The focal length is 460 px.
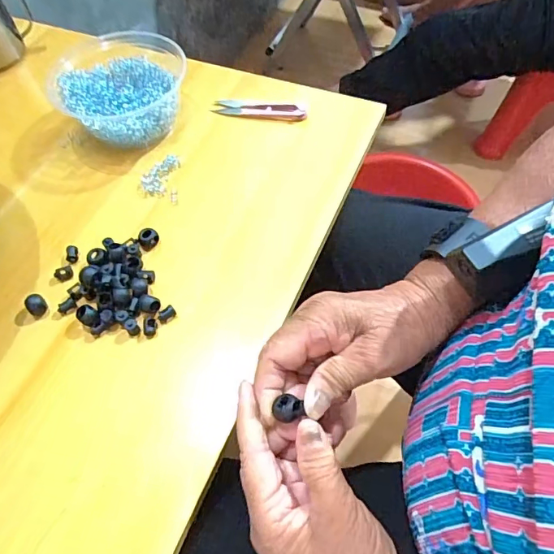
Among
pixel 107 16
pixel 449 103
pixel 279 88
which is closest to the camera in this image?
pixel 279 88

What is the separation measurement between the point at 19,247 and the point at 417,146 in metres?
1.009

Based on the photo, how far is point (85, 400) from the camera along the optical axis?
34.6 centimetres

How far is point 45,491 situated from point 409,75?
948 mm

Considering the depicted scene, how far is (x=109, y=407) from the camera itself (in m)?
0.343

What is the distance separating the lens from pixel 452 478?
9.39 inches

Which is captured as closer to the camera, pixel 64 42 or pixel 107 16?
pixel 64 42

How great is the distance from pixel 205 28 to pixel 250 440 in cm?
117.2

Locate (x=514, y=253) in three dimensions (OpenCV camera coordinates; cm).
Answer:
(12.8, -1.3, 24.7)

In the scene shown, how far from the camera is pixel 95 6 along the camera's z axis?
810mm

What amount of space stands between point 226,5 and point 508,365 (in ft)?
4.132

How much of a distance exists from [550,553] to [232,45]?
1.334m

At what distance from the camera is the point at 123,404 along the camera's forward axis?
345 mm

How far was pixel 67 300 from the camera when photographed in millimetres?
377

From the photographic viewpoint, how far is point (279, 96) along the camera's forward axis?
493mm

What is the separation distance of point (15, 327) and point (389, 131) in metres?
1.043

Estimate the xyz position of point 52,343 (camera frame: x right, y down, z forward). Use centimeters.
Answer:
(-17.9, 5.3, 36.5)

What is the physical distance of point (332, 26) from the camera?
1.404m

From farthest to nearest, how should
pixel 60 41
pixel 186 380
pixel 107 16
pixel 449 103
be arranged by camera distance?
pixel 449 103, pixel 107 16, pixel 60 41, pixel 186 380

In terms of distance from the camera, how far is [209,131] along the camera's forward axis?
0.484 meters

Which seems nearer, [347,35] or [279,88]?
[279,88]

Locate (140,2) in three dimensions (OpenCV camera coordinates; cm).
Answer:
(-27.0, -54.4, 90.9)

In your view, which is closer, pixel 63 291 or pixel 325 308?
pixel 325 308
